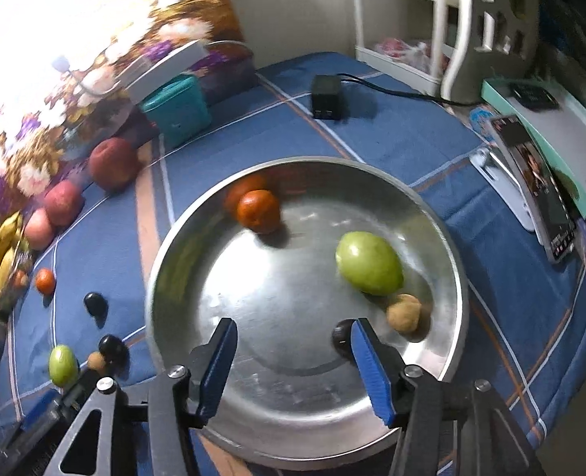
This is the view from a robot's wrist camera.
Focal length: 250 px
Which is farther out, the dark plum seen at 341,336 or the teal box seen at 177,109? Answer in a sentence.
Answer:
I'd go with the teal box.
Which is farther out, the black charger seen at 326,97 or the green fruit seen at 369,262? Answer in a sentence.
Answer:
I'd go with the black charger.
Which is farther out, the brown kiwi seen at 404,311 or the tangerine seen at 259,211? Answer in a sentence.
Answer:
I'd go with the tangerine.
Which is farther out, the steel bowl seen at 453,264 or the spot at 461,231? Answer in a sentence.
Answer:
I'd go with the spot at 461,231.
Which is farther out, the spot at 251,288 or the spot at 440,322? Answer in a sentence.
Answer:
I'd go with the spot at 251,288.
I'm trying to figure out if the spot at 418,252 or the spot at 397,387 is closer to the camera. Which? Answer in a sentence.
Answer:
It's the spot at 397,387.
